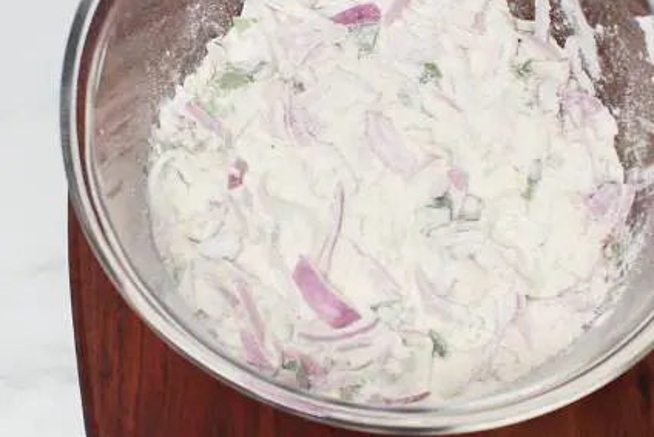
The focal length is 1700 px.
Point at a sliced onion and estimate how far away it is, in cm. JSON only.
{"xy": [340, 334], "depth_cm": 60.0}
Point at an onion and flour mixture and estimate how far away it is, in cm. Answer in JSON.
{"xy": [391, 186], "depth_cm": 62.0}
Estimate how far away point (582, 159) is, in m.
0.631
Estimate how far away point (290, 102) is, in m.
0.633
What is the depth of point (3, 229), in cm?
67.3
